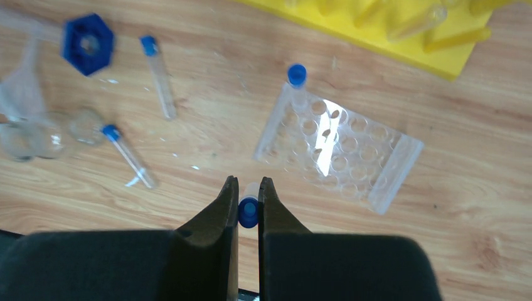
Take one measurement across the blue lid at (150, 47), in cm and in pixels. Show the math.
Actual size: about 2.0 cm
Endpoints: (146, 36), (153, 56)
Apparent size = sqrt((153 - 146)^2 + (56 - 36)^2) = 21 px
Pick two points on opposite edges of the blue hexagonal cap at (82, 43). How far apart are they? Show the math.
Actual size: about 4.7 cm
Endpoints: (63, 42), (113, 46)
Apparent size = sqrt((113 - 63)^2 + (46 - 42)^2) = 50 px
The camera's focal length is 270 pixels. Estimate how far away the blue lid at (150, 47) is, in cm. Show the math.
Depth = focal length * actual size / apparent size = 270 * 2.0 / 21 = 25.7 cm
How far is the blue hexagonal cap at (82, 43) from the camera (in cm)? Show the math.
Depth = focal length * actual size / apparent size = 270 * 4.7 / 50 = 25.4 cm
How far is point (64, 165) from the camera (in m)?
0.31
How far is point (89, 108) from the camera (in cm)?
29.2
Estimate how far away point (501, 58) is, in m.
0.24
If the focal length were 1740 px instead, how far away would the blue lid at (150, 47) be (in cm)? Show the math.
Depth = focal length * actual size / apparent size = 1740 * 2.0 / 21 = 165.7 cm
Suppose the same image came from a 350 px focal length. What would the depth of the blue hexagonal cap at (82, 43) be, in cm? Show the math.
Depth = focal length * actual size / apparent size = 350 * 4.7 / 50 = 32.9 cm
